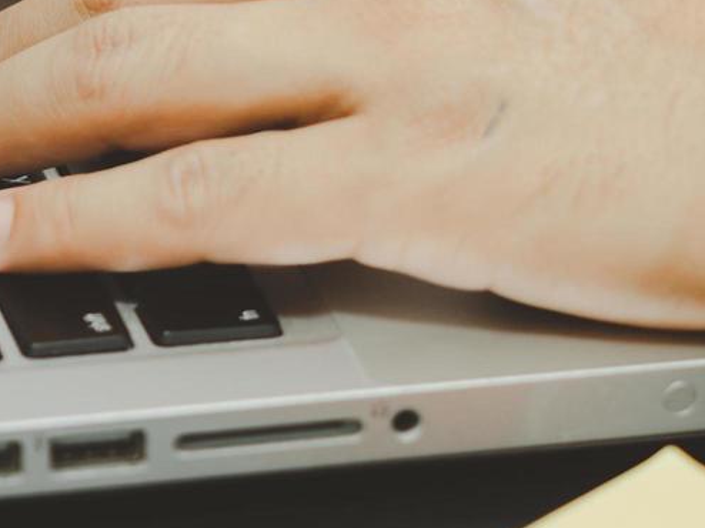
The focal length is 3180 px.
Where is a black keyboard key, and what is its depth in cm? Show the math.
Position in the image: (200, 304)
Edges: (124, 293), (274, 316)
Size in the image = √((274 − 124)² + (316 − 293)²) = 152 px
Physical size ≈ 2.0 cm
Depth = focal length × physical size ÷ size in the image = 3180 × 2.0 ÷ 152 = 41.8 cm
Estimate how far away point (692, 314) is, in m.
0.418
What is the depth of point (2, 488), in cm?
38.9
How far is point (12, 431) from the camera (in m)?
0.387
